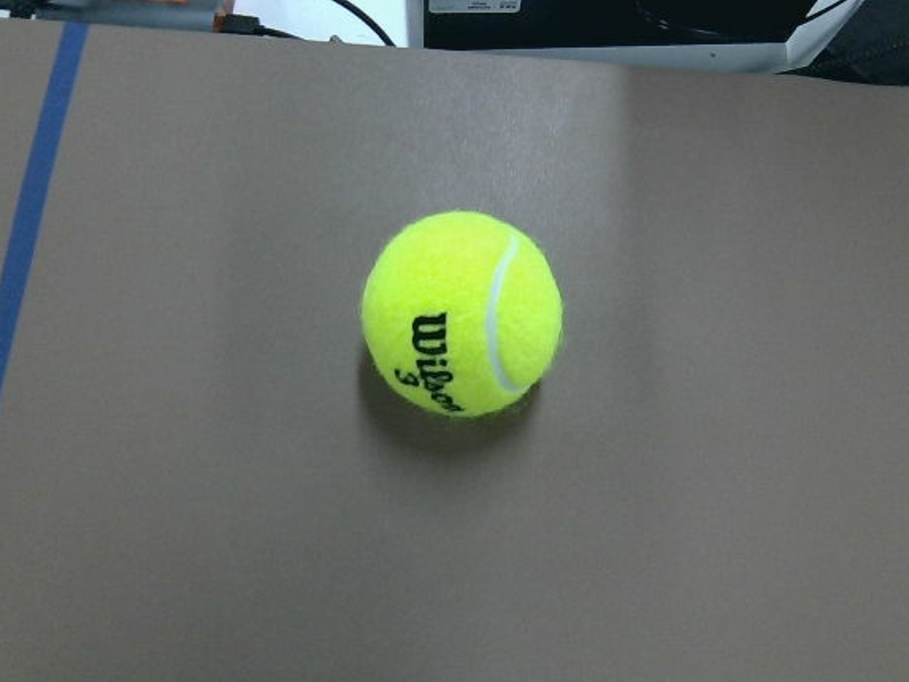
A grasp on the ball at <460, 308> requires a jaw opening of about 0.065 meters.
